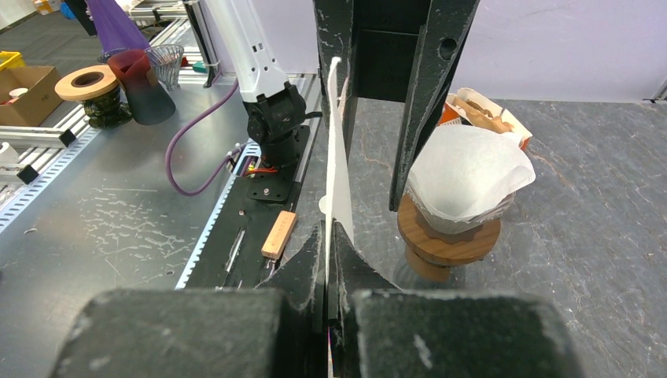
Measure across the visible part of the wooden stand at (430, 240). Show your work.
True size: about 7.9 cm
Edge pixels: (400, 232), (485, 255)
Apparent size = sqrt((485 - 400)^2 + (255 - 232)^2) = 88 px
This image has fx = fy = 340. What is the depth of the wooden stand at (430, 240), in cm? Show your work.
Depth = focal length * true size / apparent size = 340 * 7.9 / 88 = 30.5 cm
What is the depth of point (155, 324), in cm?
3.2
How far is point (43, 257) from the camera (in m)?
0.508
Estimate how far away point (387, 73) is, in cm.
20.0
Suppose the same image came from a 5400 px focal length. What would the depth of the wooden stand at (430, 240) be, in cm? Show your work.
Depth = focal length * true size / apparent size = 5400 * 7.9 / 88 = 484.8 cm
